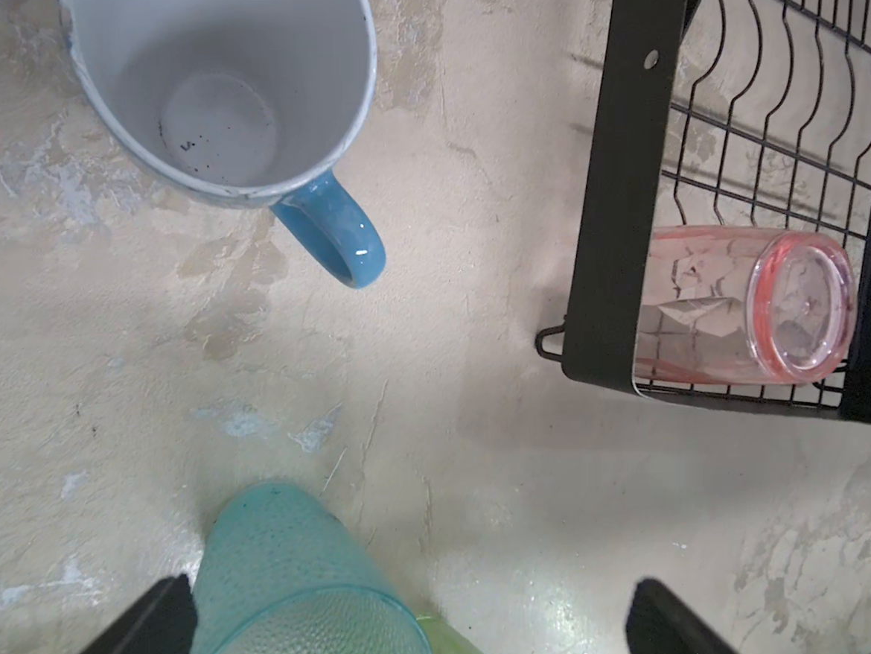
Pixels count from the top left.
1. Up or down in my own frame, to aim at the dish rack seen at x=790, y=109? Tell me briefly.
Direction: up.
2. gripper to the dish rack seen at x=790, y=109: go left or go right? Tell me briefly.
From what I can see, right.
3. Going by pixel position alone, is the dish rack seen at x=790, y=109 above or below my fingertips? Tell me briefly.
The dish rack seen at x=790, y=109 appears above the fingertips in the 2D image.
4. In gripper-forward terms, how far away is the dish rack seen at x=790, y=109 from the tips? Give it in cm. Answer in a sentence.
The dish rack seen at x=790, y=109 is 32.5cm ahead.
